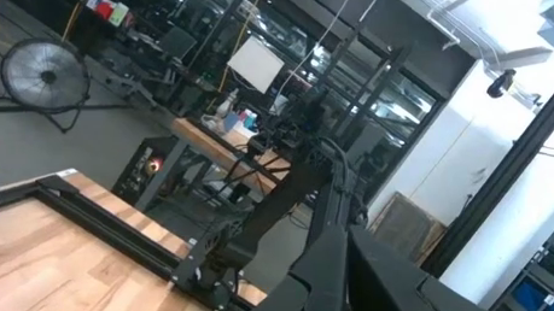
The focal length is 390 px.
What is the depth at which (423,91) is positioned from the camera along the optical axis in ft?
14.436

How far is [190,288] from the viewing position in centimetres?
77.7

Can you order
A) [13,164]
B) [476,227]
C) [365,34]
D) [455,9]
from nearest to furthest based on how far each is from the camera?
[476,227]
[13,164]
[455,9]
[365,34]

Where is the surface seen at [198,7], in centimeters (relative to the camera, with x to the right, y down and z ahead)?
(-80.0, -153.4, 423.1)

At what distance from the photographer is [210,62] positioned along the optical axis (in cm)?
426.9

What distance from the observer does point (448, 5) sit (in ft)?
12.932

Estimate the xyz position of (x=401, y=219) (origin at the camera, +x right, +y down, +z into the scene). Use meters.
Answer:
(0.930, 0.481, 2.826)

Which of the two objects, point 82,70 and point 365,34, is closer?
point 82,70

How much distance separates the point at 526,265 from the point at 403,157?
66.62 inches

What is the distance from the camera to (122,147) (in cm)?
358.7

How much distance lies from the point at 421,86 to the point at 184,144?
3238 mm

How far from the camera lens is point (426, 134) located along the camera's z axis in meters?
4.343

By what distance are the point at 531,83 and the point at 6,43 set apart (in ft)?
16.738

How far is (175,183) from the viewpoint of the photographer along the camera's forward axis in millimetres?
2789

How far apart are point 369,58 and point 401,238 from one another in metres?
2.267

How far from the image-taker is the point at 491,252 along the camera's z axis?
3664 millimetres

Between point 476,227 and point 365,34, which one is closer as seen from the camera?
point 476,227

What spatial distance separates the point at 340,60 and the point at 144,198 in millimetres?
2842

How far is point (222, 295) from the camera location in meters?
0.794

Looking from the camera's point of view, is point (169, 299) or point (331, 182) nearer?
point (331, 182)

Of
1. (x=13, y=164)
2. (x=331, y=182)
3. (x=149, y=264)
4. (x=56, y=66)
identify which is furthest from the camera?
(x=56, y=66)

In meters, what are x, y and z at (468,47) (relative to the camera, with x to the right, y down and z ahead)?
(2.118, -1.196, 4.159)

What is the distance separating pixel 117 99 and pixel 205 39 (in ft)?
3.952
